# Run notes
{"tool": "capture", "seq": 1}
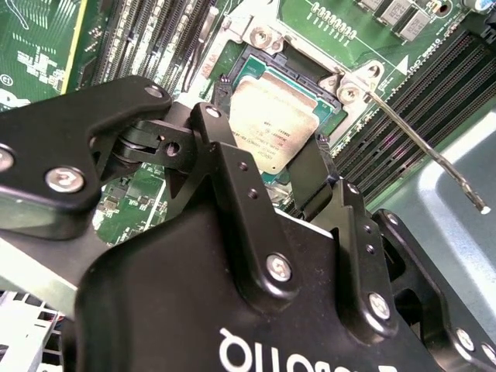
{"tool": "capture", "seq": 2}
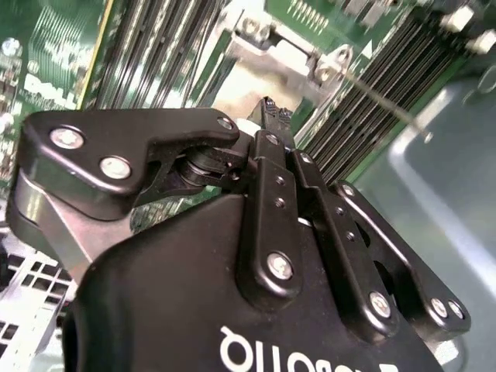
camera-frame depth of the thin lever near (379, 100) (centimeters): 18
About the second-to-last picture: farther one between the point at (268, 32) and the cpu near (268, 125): cpu near (268, 125)
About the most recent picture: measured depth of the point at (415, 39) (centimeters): 16
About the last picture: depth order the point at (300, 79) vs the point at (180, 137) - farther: point at (300, 79)
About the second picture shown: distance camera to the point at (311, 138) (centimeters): 19
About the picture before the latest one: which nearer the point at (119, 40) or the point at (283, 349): point at (283, 349)
